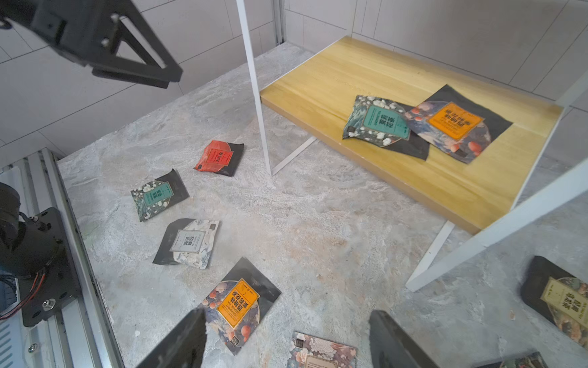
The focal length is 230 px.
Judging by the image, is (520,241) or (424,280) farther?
(520,241)

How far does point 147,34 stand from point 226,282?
295 millimetres

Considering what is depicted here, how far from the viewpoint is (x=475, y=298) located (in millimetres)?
302

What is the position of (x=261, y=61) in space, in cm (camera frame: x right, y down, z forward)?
(-10.7, -36.4, 72.5)

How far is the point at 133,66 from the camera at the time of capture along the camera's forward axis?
219 mm

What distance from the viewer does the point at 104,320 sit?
307 mm

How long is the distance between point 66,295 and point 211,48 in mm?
654

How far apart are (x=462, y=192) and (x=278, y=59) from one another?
2.207 feet

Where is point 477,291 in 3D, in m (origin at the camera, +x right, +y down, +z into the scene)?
(0.246, 0.135, 0.308)

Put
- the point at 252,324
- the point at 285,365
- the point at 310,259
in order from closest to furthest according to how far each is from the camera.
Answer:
the point at 285,365 < the point at 252,324 < the point at 310,259

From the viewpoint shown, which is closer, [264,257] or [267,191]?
[264,257]

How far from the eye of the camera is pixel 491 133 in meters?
0.241

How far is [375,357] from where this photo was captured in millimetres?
87

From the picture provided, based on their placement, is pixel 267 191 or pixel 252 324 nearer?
pixel 252 324

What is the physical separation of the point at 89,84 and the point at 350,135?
650 mm

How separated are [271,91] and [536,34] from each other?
446 millimetres

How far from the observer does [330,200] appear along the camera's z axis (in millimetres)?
404

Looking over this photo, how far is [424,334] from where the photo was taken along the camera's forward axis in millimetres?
281

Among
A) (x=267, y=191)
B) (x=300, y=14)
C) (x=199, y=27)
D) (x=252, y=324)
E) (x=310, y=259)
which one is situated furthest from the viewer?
(x=300, y=14)

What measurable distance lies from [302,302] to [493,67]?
0.531 metres

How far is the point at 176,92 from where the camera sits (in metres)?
0.673

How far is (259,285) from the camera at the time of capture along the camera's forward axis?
323 millimetres

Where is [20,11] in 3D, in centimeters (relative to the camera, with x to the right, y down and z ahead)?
(-21.9, -12.9, 17.6)
